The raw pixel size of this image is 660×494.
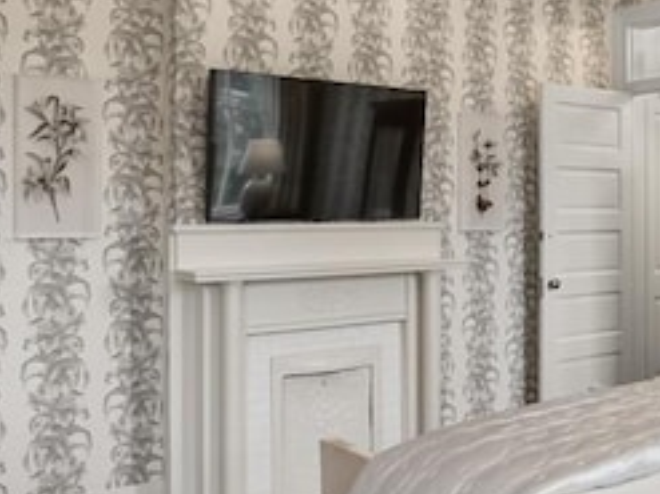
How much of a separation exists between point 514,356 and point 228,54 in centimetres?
225

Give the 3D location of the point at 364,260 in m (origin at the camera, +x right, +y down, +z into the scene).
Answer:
(0.17, 0.06, 3.96)

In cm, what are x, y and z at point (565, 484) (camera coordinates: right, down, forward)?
(44, 45, 160)

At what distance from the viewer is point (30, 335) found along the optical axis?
3.57 metres

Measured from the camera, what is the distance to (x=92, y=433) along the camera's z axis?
3.70 metres

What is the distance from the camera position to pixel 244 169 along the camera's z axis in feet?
12.0

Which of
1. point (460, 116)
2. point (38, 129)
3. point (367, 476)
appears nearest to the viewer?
point (367, 476)

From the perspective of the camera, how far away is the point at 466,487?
5.47ft

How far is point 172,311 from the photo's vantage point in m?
3.70

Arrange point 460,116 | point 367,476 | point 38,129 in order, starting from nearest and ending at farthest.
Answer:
1. point 367,476
2. point 38,129
3. point 460,116

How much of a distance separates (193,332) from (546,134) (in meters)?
2.09

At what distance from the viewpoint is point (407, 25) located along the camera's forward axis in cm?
430

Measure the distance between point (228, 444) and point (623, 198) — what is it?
268cm

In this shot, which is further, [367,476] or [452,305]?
[452,305]

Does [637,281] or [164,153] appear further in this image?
[637,281]

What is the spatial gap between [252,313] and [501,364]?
1.65m

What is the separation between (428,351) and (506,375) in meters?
0.83

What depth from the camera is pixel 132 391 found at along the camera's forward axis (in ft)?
12.4

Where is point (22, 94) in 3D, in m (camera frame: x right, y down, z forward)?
(-1.14, -0.58, 3.51)

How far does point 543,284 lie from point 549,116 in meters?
0.91

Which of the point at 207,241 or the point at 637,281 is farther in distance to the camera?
the point at 637,281

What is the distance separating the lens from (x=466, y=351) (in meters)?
4.58

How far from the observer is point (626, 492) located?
162cm
